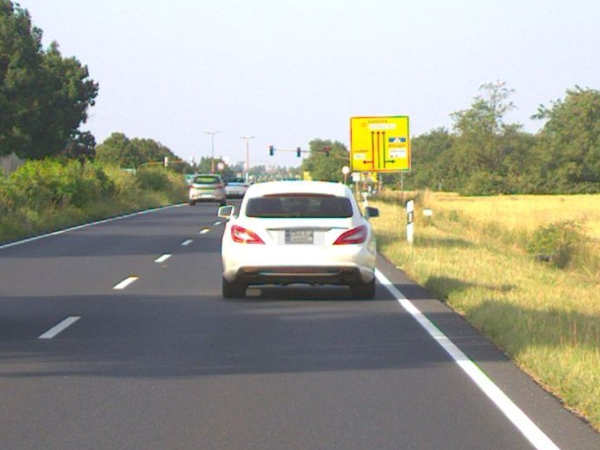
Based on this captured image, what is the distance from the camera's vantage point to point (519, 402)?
63.0 feet

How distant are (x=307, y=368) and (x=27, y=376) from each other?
7.48 ft

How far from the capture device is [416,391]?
2014 cm

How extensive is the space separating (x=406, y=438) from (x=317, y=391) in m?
3.52

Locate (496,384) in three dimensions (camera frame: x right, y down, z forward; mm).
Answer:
(1391, 1118, 20908)

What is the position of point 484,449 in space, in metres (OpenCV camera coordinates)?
(1.01, 1.22, 16.22)

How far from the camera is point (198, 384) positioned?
68.6 ft

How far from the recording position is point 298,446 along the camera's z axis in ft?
52.4

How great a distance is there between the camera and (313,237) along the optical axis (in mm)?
34355

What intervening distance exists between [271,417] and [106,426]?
143 cm

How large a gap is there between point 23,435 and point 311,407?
2.41m

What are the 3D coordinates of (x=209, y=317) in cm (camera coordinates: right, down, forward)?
(-92, 94, 3004)

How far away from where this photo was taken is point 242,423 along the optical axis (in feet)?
58.0

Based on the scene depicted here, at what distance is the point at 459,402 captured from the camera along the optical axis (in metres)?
19.2

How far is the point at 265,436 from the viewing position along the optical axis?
16560 mm

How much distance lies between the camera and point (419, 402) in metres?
19.3

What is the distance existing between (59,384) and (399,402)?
2690 mm

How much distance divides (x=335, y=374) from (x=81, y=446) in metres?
5.82
